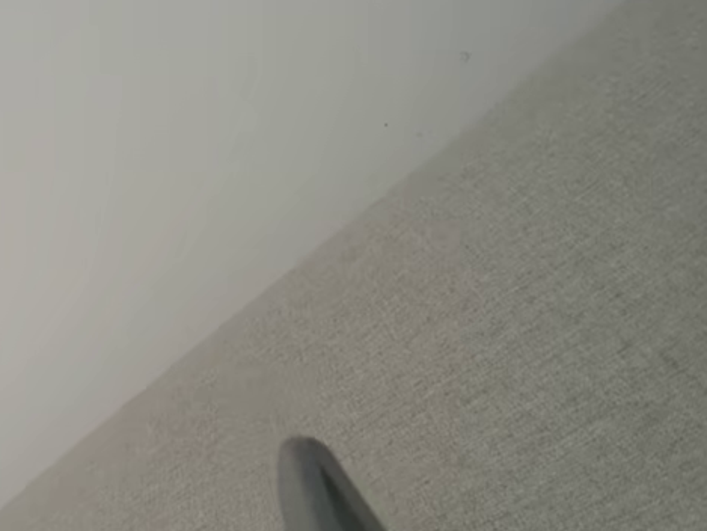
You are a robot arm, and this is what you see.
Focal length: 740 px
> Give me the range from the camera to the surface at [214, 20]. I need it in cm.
47.3 cm
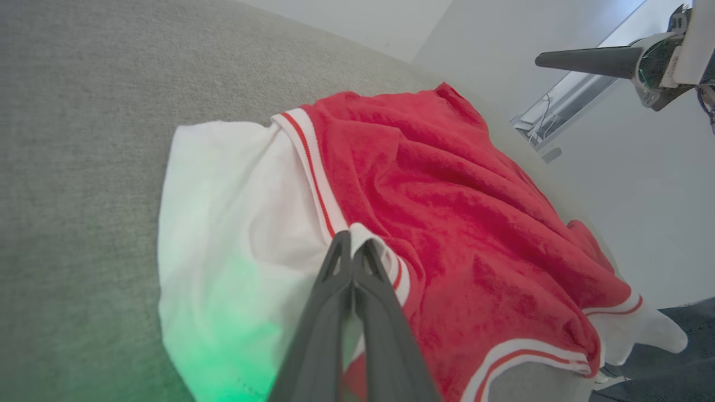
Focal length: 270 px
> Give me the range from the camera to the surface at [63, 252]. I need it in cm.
8.3 cm
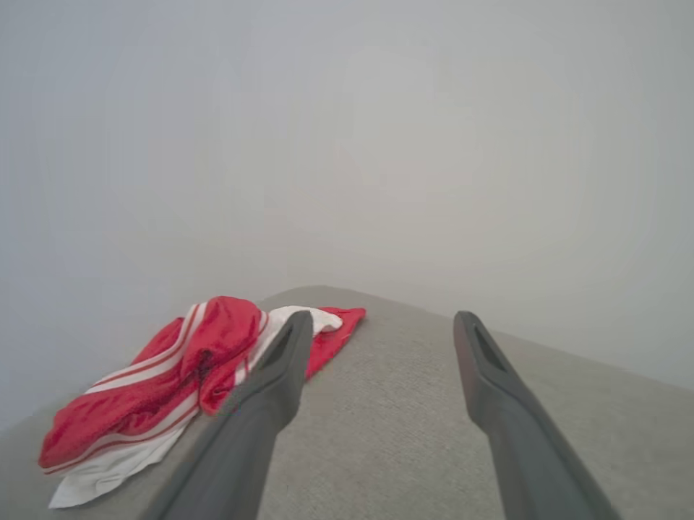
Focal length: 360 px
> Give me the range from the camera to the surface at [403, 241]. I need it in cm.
59.8 cm
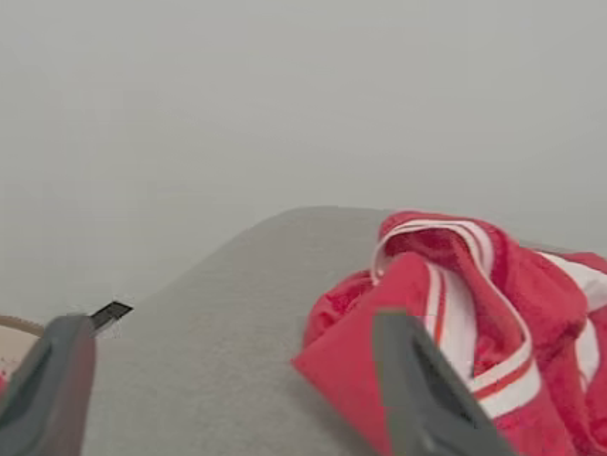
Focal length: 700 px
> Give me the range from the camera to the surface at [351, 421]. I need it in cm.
30.0 cm
